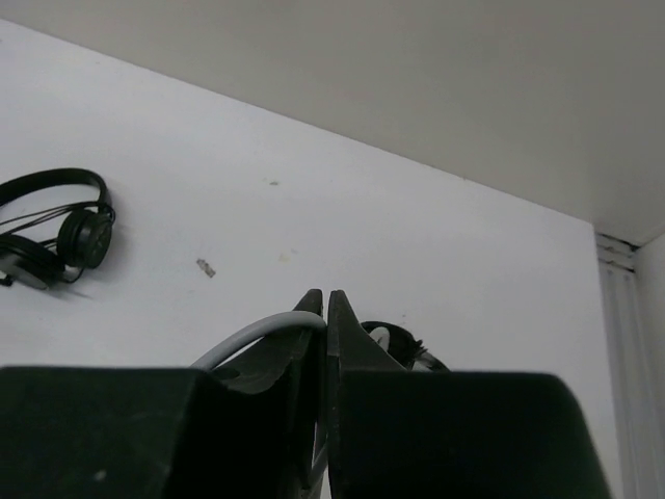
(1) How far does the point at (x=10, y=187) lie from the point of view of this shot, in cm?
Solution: It's about 49.7 centimetres away.
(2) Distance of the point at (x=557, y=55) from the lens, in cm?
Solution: It's 49.1 centimetres away.
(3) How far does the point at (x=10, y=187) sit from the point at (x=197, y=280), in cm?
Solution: About 25.8 centimetres apart.
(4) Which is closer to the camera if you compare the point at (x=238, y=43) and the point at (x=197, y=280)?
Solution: The closer one is the point at (x=197, y=280).
